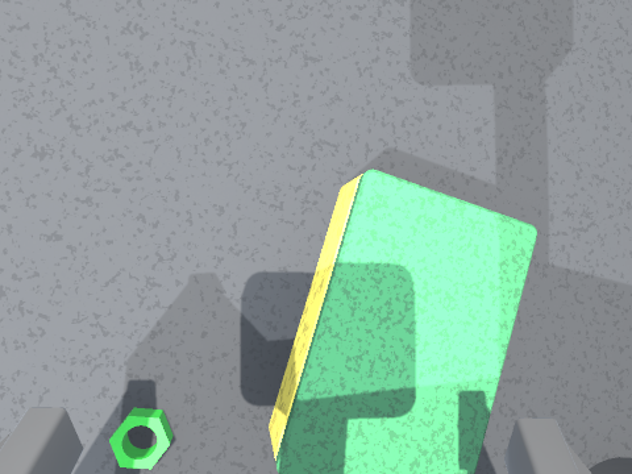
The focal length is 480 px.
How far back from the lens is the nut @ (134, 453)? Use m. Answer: The camera is 0.158m from the nut @ (134, 453).
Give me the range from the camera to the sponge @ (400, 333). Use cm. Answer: Somewhere near 14.2cm.
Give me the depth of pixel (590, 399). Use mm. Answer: I'd say 191mm.
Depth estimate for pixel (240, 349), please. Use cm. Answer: Estimated at 16.9cm.
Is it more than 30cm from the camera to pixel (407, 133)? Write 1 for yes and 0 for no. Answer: 0
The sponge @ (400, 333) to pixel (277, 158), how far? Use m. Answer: Just about 0.076m.
